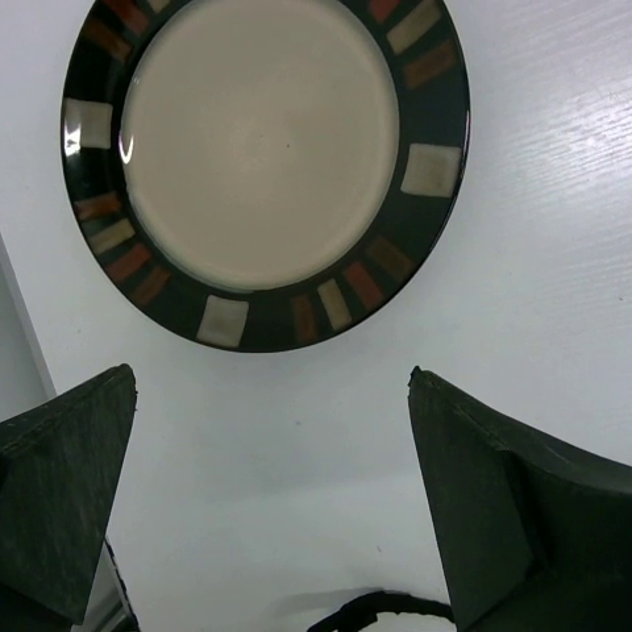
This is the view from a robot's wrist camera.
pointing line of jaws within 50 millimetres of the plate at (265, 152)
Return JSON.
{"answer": true}

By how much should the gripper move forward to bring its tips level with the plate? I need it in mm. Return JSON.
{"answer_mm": 168}

